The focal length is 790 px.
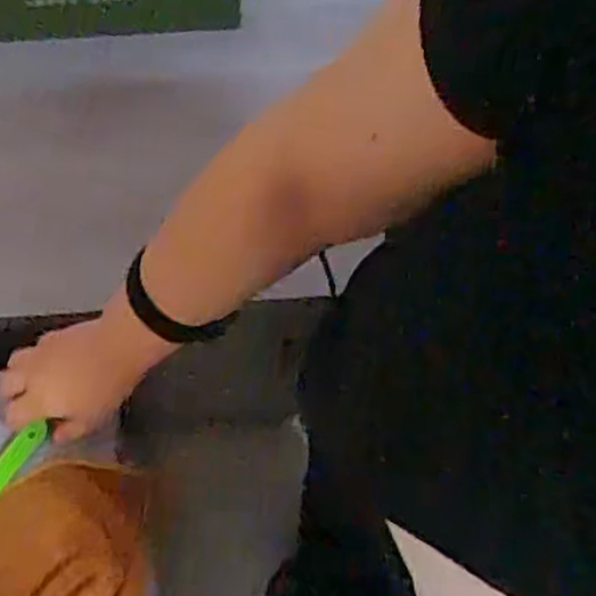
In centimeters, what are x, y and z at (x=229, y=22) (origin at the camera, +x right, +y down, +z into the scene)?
(-7.1, -29.5, 80.4)

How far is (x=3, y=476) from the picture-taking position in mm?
625

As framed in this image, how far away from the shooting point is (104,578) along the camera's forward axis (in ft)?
1.982

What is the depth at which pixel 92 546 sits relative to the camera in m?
0.610

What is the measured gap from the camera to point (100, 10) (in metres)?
0.758

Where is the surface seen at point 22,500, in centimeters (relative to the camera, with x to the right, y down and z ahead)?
(-21.0, 15.0, 61.7)

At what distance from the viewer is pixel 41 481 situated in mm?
622

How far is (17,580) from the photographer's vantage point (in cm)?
60.1

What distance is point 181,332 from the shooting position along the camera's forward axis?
0.522 meters

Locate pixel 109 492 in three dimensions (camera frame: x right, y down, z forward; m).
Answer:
(-0.144, 0.143, 0.622)

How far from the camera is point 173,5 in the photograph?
30.02 inches

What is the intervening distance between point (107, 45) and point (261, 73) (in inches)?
6.48

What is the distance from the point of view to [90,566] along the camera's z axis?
60.5 cm

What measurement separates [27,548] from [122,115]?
0.414 m
